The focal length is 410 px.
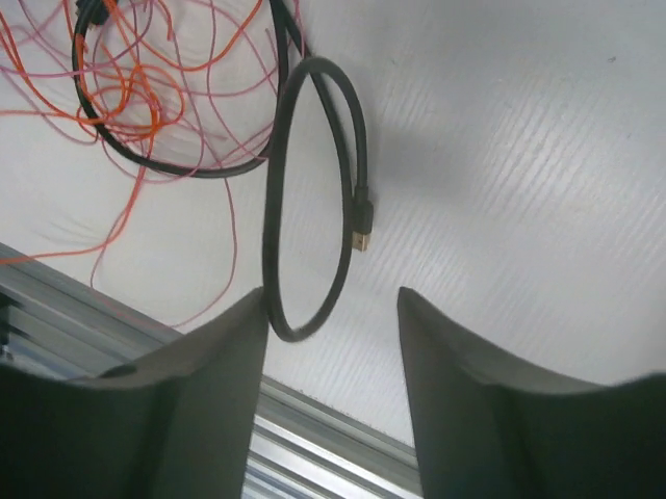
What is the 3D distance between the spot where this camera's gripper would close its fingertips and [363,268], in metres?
0.102

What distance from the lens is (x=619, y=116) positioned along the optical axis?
7.46 inches

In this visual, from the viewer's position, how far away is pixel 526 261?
22.3 centimetres

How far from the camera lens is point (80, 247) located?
30.3 cm

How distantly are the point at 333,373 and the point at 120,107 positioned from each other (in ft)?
0.728

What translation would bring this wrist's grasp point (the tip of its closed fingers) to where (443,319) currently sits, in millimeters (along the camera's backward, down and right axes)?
(38, 0, 31)

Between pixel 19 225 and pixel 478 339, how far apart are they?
0.355 metres

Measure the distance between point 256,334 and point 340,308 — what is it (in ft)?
0.482

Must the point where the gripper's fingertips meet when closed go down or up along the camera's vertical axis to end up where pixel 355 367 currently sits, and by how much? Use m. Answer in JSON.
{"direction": "down", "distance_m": 0.059}

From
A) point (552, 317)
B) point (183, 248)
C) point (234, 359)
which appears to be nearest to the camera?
point (234, 359)

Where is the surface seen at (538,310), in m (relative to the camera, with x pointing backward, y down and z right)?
(-0.231, 0.032, 0.117)

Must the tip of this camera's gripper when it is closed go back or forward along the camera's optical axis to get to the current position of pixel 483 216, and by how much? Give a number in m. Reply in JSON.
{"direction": "forward", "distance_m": 0.071}

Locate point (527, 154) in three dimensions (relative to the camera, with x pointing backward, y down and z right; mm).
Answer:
(-205, -51, 98)

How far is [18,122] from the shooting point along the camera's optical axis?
0.278 metres

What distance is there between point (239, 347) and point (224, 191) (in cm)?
17.4

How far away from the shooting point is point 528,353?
0.791ft

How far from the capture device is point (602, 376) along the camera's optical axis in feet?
0.768

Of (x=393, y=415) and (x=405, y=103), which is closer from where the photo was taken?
(x=405, y=103)

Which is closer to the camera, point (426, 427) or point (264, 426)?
point (426, 427)

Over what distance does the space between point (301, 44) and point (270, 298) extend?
144mm

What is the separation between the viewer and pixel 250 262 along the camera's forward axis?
0.269 meters

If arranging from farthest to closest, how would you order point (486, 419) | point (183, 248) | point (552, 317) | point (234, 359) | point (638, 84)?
point (183, 248) > point (552, 317) > point (638, 84) > point (234, 359) > point (486, 419)

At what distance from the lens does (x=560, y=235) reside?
214mm

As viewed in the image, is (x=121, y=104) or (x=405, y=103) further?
(x=121, y=104)

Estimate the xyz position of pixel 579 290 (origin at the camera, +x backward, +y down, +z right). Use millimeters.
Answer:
(-221, 20, 134)

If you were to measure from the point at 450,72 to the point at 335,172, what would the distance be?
0.078 meters

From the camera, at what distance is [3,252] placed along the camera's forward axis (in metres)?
0.326
